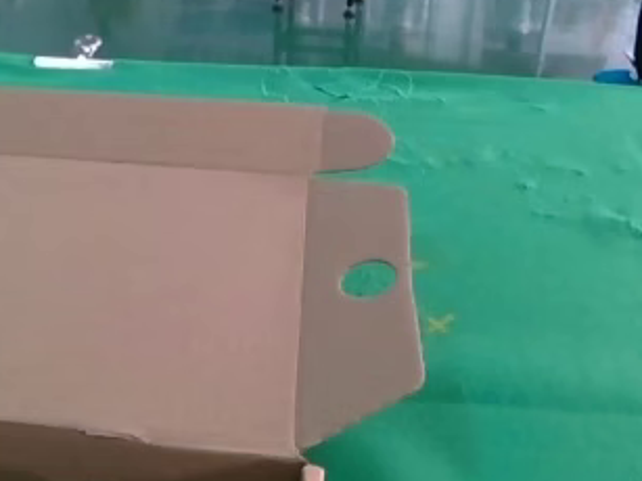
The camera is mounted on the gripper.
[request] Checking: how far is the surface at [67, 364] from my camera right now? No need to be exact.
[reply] 318 mm
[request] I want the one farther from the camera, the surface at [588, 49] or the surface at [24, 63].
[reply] The surface at [588, 49]
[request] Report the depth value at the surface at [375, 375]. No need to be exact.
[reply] 313 mm
